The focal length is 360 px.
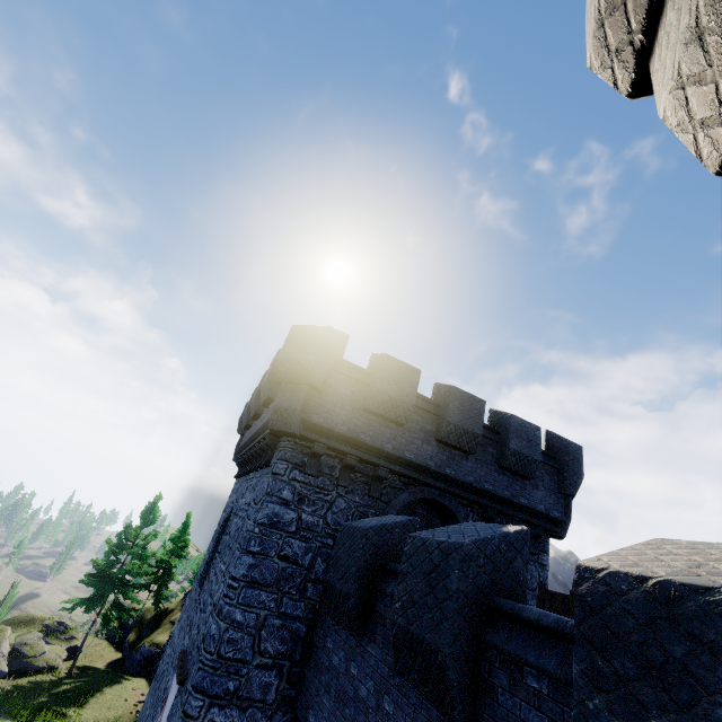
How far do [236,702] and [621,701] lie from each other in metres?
8.29

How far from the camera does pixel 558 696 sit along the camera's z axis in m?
3.44

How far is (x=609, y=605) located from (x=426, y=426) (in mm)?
8348

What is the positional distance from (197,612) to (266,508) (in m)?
5.05

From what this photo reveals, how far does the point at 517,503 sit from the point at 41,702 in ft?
97.3

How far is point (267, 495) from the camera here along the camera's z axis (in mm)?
9320

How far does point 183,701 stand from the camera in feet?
25.2

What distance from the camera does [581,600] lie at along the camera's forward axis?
10.2 ft

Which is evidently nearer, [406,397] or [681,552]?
[681,552]

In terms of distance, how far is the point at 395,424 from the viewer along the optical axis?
10.8m

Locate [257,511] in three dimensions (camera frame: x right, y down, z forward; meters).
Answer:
(-2.65, 3.87, 9.27)

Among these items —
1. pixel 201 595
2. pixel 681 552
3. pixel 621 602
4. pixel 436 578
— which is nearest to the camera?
pixel 621 602

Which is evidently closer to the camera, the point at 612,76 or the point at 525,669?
the point at 612,76

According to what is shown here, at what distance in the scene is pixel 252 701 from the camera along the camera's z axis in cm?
777

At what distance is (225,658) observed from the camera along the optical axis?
308 inches

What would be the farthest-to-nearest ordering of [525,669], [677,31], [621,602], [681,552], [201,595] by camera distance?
[201,595], [525,669], [681,552], [621,602], [677,31]

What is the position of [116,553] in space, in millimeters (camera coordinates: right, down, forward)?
(-19842, 15626, 29328)

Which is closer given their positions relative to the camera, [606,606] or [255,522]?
[606,606]

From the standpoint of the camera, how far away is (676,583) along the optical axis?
103 inches

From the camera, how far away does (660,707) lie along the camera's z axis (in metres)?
2.41

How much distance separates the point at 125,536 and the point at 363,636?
30537 millimetres

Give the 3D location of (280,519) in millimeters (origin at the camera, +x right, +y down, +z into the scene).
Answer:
(-2044, 4017, 9148)

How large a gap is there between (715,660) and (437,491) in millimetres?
9108
